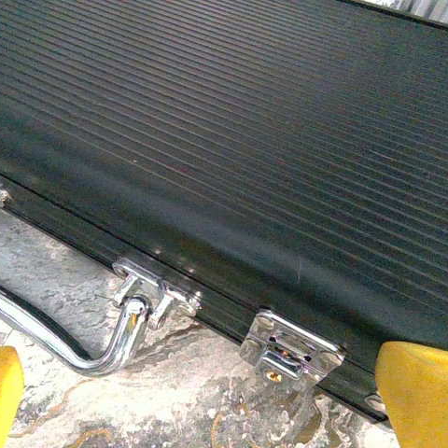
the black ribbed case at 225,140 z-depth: 13 centimetres
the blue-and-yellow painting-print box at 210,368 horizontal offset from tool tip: no blue-and-yellow painting-print box visible
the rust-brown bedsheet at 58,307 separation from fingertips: no rust-brown bedsheet in view
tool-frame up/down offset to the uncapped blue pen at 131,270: not in this picture
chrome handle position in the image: 18,299
